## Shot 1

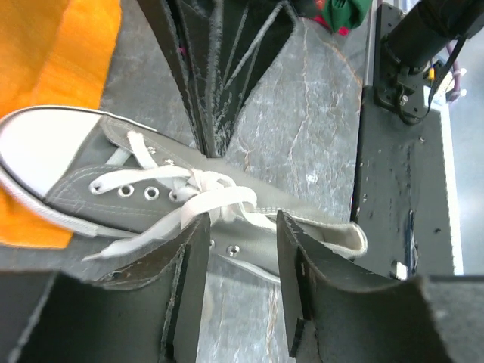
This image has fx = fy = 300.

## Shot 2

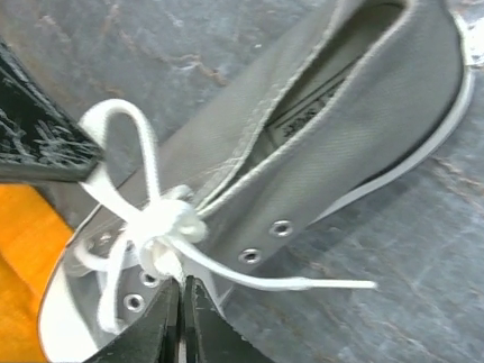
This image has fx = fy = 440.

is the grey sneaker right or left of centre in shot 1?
Left
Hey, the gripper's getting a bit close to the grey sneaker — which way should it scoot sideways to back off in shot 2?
Left
